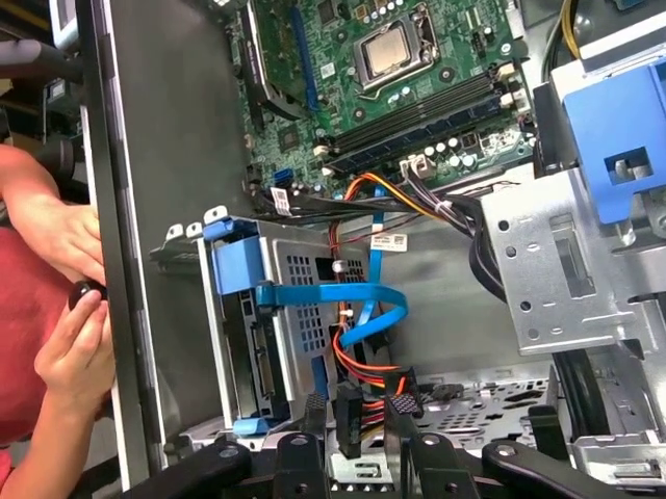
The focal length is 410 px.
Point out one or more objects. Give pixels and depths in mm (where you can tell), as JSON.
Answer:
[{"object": "blue flat cable", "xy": [354, 292]}, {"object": "disk", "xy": [260, 353], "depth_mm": 219}]

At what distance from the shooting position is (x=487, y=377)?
11.97 inches

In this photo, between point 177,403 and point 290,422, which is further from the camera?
point 177,403

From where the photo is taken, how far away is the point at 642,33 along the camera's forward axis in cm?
13.0

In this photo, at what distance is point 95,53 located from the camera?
10.52 inches

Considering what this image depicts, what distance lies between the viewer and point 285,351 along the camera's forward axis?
21.8 cm

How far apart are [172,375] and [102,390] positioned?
0.319 meters

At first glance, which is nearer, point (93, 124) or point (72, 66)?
point (93, 124)

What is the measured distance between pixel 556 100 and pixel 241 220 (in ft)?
0.523

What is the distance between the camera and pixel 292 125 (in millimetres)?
380

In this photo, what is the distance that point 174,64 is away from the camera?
13.31 inches

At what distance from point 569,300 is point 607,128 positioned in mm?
58

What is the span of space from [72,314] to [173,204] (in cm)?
26.7

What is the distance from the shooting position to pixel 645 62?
0.430ft

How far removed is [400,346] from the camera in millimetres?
340

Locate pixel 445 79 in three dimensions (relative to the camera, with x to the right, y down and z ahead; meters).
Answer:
(0.088, -0.135, 0.313)

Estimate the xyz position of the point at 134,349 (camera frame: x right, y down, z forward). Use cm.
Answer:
(-11.3, 5.5, 23.7)

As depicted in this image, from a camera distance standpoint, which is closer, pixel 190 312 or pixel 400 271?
pixel 190 312
